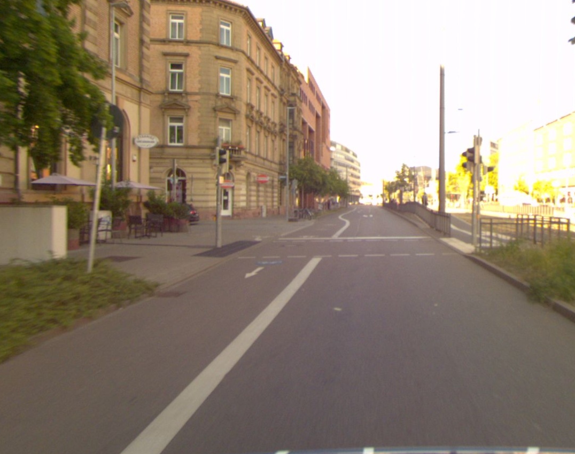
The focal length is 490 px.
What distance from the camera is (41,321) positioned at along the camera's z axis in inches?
262

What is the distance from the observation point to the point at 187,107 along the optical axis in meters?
35.6

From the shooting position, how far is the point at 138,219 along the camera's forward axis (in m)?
18.4

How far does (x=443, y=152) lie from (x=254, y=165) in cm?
2159

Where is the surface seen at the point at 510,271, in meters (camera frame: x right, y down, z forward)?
(4.73, 0.94, 9.62)

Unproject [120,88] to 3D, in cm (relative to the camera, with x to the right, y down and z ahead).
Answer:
(-637, -556, 2061)

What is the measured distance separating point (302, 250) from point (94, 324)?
9.51 metres

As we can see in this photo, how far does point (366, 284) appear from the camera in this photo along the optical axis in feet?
30.8

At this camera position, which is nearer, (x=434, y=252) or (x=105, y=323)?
(x=105, y=323)

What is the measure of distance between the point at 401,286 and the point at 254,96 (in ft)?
111

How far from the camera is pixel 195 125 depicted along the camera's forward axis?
3588 centimetres

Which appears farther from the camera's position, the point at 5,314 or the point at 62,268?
the point at 62,268

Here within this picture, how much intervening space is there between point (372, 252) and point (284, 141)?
3968 cm

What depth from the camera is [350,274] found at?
1079 cm

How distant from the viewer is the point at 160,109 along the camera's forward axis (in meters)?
35.9

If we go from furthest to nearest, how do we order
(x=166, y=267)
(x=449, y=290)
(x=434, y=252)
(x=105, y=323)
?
(x=434, y=252) → (x=166, y=267) → (x=449, y=290) → (x=105, y=323)

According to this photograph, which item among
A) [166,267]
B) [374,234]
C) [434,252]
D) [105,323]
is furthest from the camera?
[374,234]

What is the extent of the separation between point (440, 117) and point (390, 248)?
892 centimetres

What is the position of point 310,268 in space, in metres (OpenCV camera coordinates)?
(0.67, 1.00, 11.90)

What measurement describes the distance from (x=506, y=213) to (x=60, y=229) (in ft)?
136

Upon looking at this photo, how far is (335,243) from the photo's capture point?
17.9m

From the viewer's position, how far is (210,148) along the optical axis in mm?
35941

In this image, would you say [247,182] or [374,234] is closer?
[374,234]
